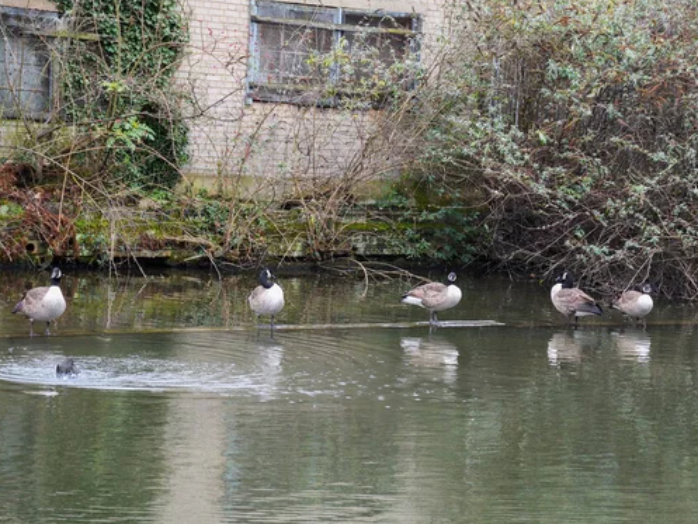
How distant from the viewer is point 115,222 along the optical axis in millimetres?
20420

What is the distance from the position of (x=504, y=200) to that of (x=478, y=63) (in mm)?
2612

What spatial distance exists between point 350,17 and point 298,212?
5.57 m

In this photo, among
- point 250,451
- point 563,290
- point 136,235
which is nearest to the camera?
point 250,451

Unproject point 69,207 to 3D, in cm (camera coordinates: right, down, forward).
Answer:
(-476, -93, 2104)

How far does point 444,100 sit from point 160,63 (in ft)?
17.4

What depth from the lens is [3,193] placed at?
21450mm

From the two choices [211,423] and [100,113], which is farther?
[100,113]

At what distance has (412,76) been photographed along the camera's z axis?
22.4m

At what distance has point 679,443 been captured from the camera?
33.2ft

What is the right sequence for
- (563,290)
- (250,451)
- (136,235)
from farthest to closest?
(136,235) > (563,290) > (250,451)

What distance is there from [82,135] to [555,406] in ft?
42.5

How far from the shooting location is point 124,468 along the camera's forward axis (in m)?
8.70

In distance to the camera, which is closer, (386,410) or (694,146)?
(386,410)

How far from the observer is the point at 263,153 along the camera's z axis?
23988mm

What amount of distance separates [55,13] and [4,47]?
117cm

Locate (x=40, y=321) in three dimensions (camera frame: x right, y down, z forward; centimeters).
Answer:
(-373, 71, 1493)

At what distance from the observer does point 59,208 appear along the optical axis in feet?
67.5

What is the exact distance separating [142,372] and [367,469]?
3812mm

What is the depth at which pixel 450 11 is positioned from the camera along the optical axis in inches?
927

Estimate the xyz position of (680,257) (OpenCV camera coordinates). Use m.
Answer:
(5.21, -0.07, 19.42)

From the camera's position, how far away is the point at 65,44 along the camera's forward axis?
22.5 metres

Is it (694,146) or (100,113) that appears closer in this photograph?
(694,146)
